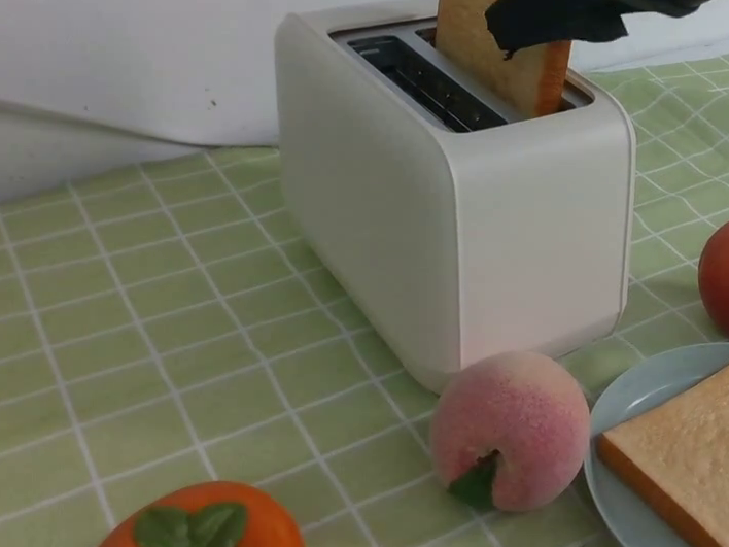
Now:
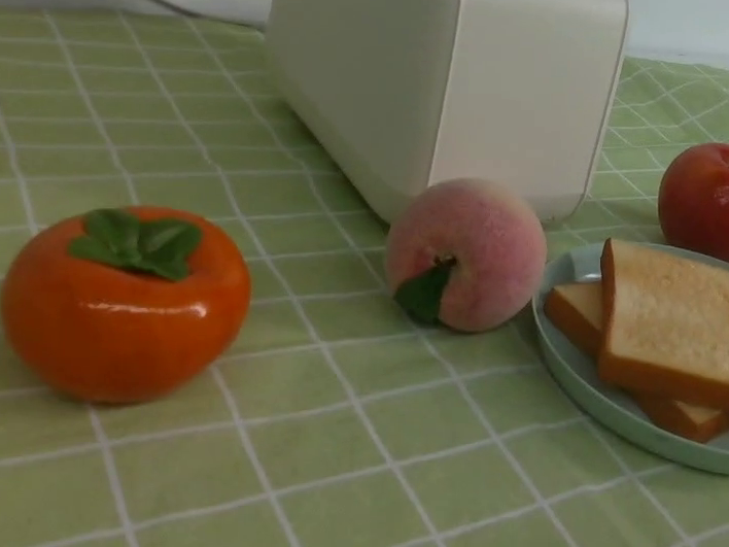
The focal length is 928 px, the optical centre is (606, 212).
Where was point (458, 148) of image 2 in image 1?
[484, 321]
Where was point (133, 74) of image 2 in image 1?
[165, 248]
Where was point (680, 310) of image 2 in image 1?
out of view
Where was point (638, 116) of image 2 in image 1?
[670, 149]
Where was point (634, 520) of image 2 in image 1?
out of view
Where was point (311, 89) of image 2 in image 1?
[333, 249]
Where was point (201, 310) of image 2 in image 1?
out of view
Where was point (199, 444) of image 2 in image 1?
out of view
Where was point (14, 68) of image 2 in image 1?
[52, 276]
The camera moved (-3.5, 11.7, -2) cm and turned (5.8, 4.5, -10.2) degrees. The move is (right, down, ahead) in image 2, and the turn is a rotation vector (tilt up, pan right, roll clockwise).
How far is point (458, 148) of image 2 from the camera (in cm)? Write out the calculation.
Same point in image 1: (484, 321)
Lens distortion: small
Corrected for the turn = (484, 321) rotated by (-5.8, -4.5, 10.2) degrees = (380, 389)
Disparity in y = 389 − 148 = 241 px
Pixels from centre = 389 − 212 = 177 px
Depth = (focal length × move down − pixels from centre × move ahead) / disparity = (928 × 11.7 − 177 × (-2)) / 241 = (10857.6 − (-354)) / 241 = 11211.6 / 241 = 46.5 cm
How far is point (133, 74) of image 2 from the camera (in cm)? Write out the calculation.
Same point in image 1: (165, 248)
Lens distortion: small
Corrected for the turn = (165, 248) rotated by (-5.8, -4.5, 10.2) degrees = (62, 256)
Disparity in y = 256 − 74 = 182 px
Pixels from centre = 256 − 212 = 44 px
Depth = (focal length × move down − pixels from centre × move ahead) / disparity = (928 × 11.7 − 44 × (-2)) / 182 = (10857.6 − (-88)) / 182 = 10945.6 / 182 = 60.1 cm
